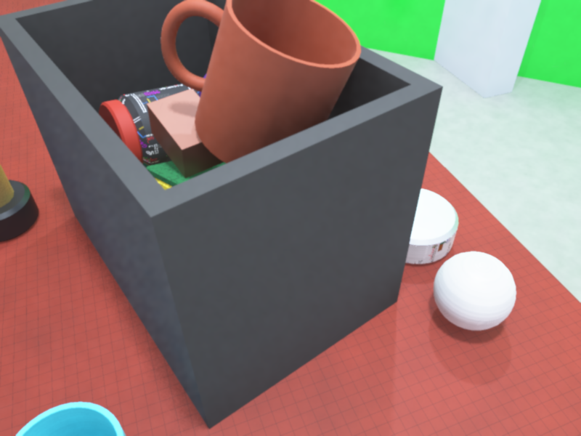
(1) is the camera less than 400 mm away from the mug located at 261,77
Write 1 for yes and 0 for no.
Solution: 1
(2) Please compute the straight-line distance between the mug located at 261,77 and the ball located at 474,291. Measure in millimetres. A rough figure will do.
Solution: Around 240 mm.
(3) Estimate the camera's range to the block located at 180,132. Measure in millimetres. A rough figure will do.
Solution: Around 371 mm.
(4) Identify the one closer to the camera: the point at 423,222 or the ball located at 474,291.
Solution: The ball located at 474,291.
(5) Tell me the distance from the camera to the point at 54,76. Measure in millimetres. A rough figure will do.
Solution: Around 333 mm.
